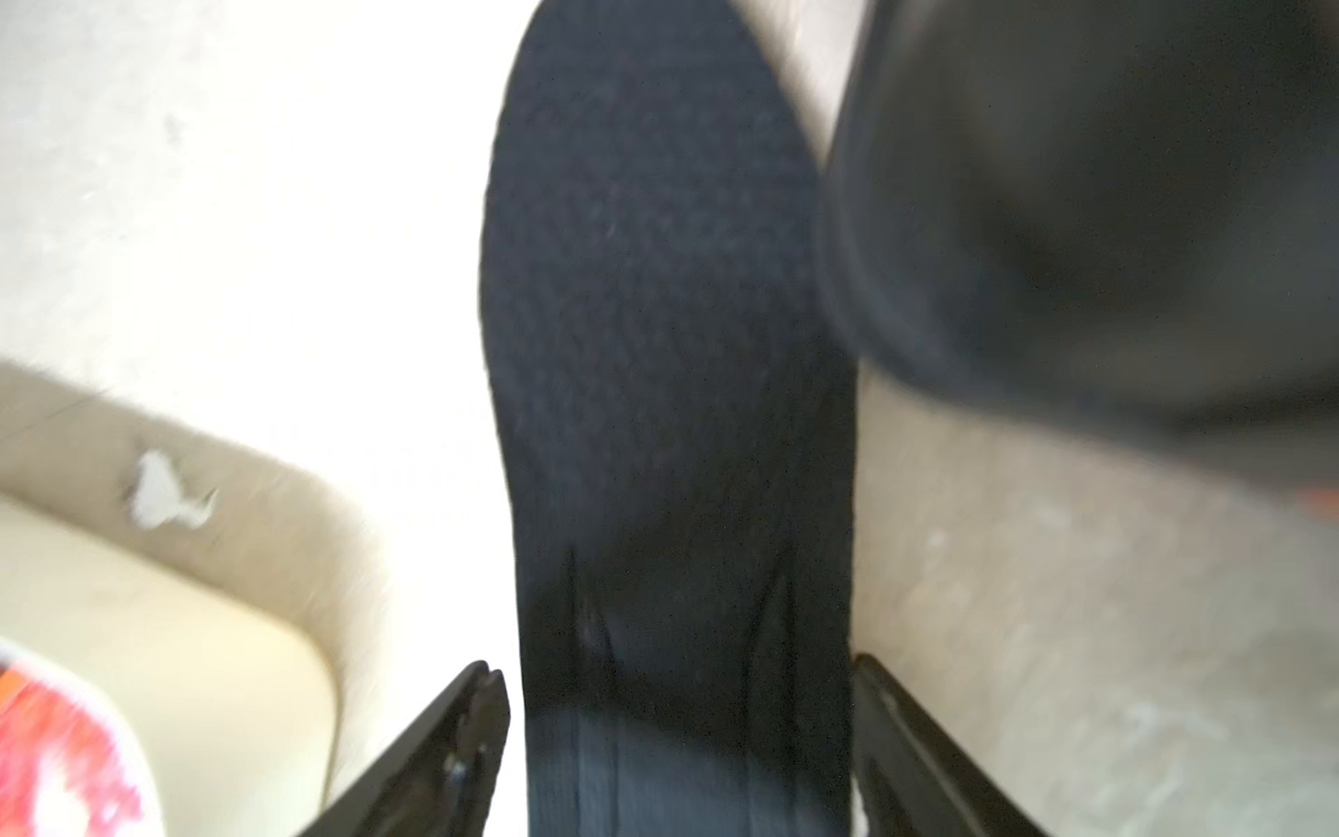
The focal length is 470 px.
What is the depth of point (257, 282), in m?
0.12
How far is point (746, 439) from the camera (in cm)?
9.4
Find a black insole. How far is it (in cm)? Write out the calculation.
Pixel: (671, 373)
Edges: (497, 418), (853, 418)
Span in pixels = 853 - 497 = 356 px
Physical span ~ 7.5 cm
Depth = focal length * physical span / span in pixels = 470 * 7.5 / 356 = 9.9 cm
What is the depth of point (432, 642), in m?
0.12
